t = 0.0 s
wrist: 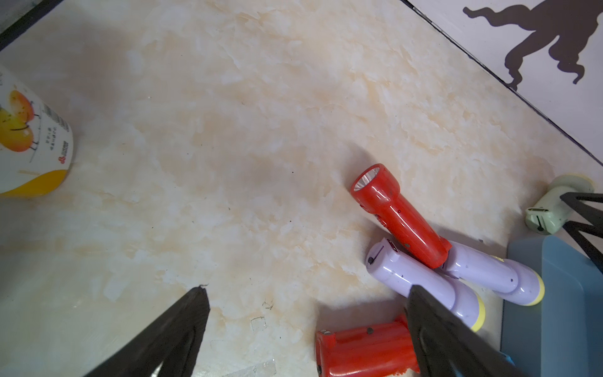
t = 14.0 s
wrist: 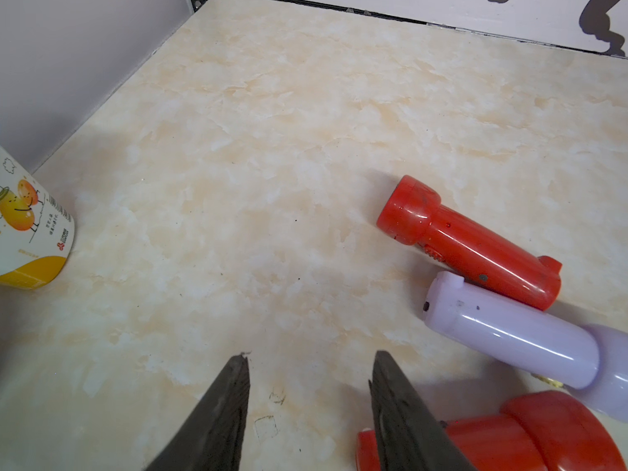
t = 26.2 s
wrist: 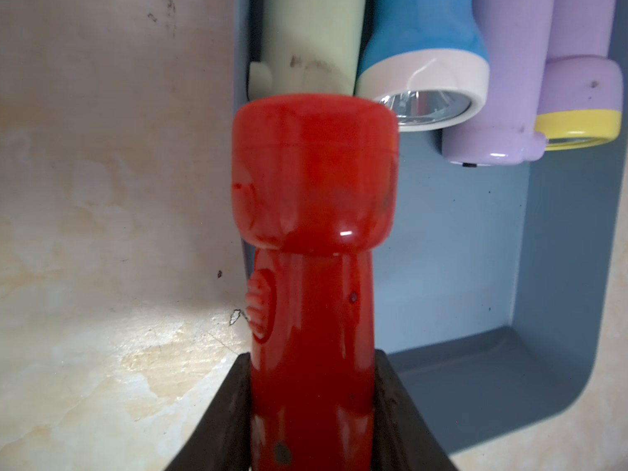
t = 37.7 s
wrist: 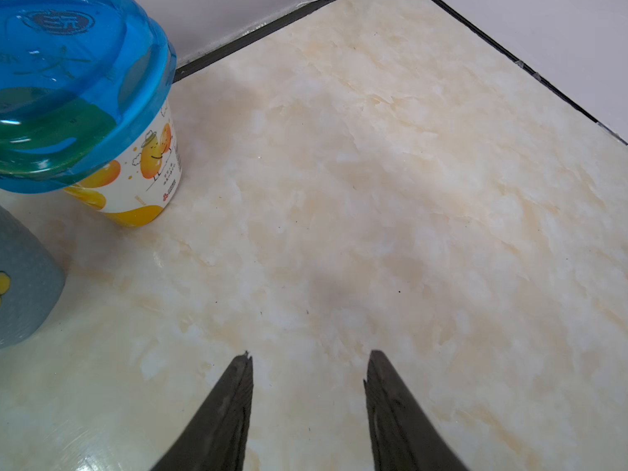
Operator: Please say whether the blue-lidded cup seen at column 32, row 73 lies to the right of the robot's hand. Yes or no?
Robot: no
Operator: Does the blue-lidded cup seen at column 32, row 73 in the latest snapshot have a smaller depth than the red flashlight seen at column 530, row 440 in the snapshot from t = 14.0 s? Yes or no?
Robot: yes
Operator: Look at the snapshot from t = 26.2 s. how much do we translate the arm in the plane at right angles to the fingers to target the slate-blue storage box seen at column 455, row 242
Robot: 8.7 cm right / 0.2 cm up
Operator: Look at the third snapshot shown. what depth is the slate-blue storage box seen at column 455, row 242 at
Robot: 16.1 cm
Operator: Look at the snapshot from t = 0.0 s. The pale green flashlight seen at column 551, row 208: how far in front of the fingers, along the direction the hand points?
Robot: 19.0 cm
